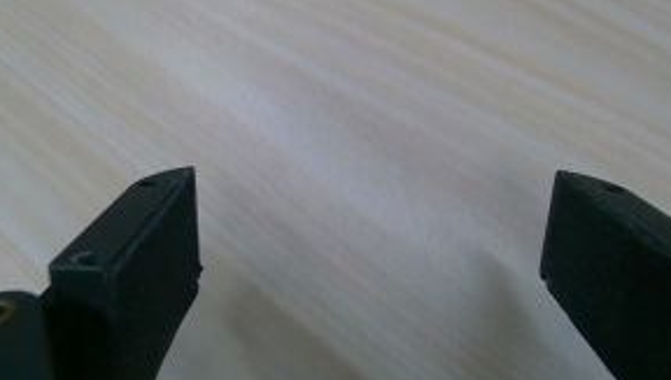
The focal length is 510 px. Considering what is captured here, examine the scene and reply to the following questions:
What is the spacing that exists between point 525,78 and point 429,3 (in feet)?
0.121

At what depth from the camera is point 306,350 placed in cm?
11.1

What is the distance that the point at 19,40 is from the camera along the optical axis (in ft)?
0.473

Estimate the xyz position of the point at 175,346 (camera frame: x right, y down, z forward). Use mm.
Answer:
(-35, 34, 111)

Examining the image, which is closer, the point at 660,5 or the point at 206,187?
the point at 206,187

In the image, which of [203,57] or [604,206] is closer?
[604,206]

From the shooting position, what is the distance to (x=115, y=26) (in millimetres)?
147

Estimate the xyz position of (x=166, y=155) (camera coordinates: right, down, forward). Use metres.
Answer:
(-0.044, -0.009, 0.130)

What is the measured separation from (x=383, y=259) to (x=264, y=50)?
0.069 m

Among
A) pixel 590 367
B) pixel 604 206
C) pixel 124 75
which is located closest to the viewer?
pixel 604 206

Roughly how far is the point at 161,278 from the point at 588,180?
0.072 metres

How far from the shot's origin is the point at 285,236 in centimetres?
12.2

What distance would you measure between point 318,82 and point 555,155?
0.065 meters

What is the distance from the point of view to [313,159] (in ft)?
0.426

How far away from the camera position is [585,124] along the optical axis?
0.135m

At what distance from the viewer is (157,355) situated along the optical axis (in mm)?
77

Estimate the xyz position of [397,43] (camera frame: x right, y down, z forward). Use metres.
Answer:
(0.018, -0.043, 0.146)

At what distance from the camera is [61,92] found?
0.137 meters

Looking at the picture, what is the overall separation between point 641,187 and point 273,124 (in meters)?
0.095

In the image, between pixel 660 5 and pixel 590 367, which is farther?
pixel 660 5

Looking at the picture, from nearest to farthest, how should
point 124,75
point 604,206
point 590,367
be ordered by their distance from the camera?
point 604,206, point 590,367, point 124,75

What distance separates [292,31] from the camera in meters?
0.147
